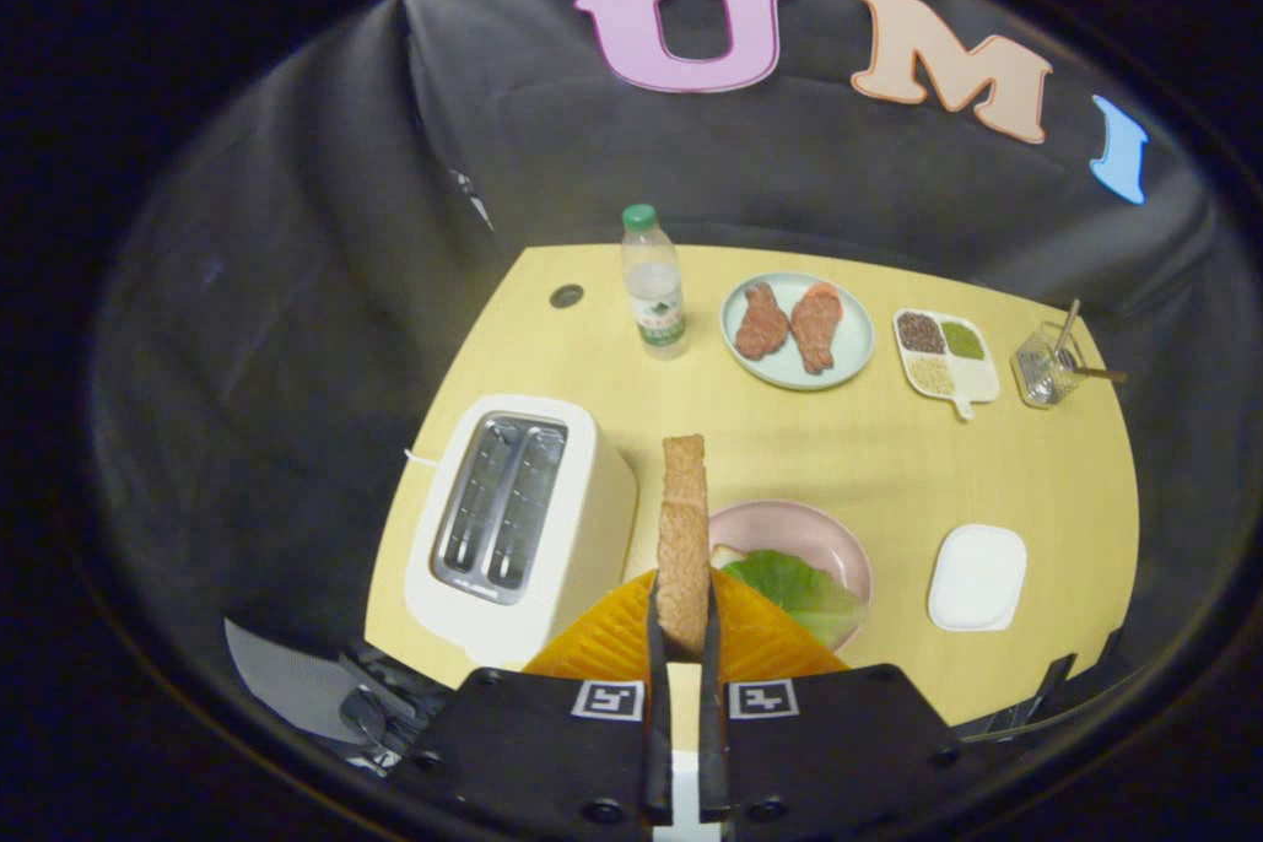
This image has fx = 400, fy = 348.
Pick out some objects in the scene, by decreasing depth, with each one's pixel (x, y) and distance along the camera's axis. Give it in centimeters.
1. raw meat piece: [815, 318]; 51.0 cm
2. raw meat piece: [764, 329]; 50.9 cm
3. light blue plate: [852, 344]; 50.2 cm
4. white divided spice dish: [944, 356]; 47.5 cm
5. clear plastic bottle: [652, 282]; 39.2 cm
6. pink plate: [807, 533]; 37.7 cm
7. green lettuce leaf: [813, 598]; 33.1 cm
8. white divided spice dish: [977, 583]; 32.5 cm
9. white toaster: [528, 613]; 20.6 cm

